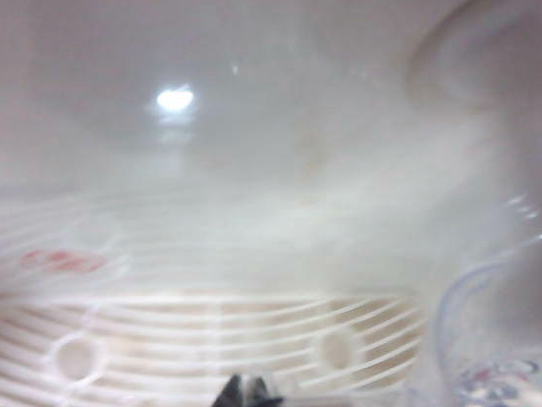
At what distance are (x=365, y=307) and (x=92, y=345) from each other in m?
0.132

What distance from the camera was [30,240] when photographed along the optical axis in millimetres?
148

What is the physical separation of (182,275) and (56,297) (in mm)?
64

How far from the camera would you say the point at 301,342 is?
218mm

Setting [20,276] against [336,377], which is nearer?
[20,276]

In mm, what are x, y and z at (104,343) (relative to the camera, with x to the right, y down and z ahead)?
(-77, 65, 208)

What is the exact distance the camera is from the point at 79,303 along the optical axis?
0.696ft

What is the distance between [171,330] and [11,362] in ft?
0.226

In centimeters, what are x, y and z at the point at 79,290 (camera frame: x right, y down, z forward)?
(-8.6, 3.9, 20.3)

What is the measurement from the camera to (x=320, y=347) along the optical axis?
0.714 feet

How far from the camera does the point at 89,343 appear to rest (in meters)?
0.207

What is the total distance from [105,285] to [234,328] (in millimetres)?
63

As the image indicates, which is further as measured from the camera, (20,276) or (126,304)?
(126,304)

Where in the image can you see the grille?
(190, 352)

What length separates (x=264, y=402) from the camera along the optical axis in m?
0.086

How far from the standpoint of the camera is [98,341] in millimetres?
208

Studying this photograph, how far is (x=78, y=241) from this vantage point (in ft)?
0.495

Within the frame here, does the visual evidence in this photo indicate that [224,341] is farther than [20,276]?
Yes
